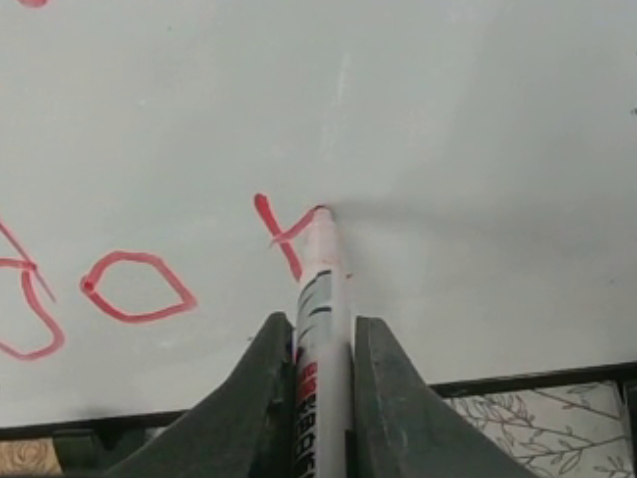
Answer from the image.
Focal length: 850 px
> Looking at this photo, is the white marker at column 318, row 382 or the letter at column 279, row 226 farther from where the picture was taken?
the letter
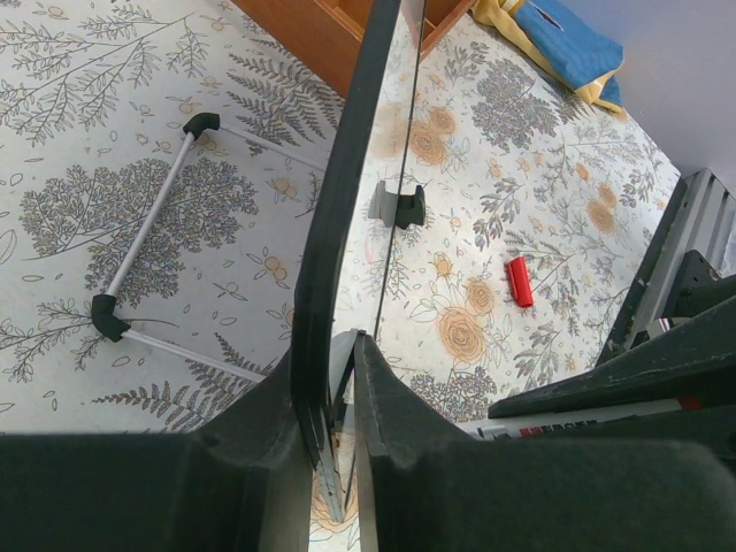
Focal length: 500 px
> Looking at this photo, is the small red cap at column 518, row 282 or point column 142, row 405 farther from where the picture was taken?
the small red cap at column 518, row 282
